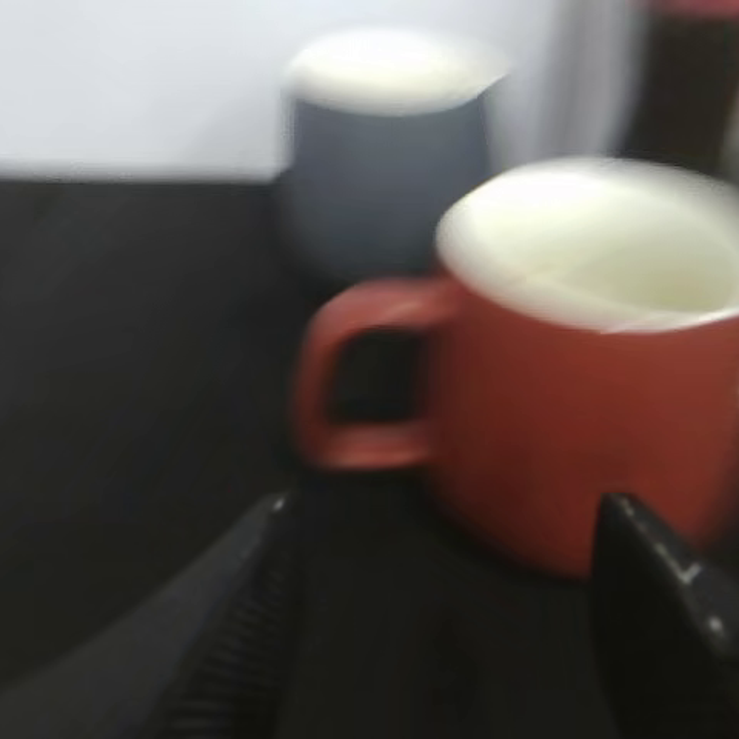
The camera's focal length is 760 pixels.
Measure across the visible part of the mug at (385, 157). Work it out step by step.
Real size ≈ 7.7 cm
Edges: (292, 152), (492, 163)
Size in pixels = sqrt((492 - 292)^2 + (163 - 152)^2) = 200 px
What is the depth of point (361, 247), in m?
0.290
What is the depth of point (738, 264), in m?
0.191
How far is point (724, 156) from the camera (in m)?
0.318
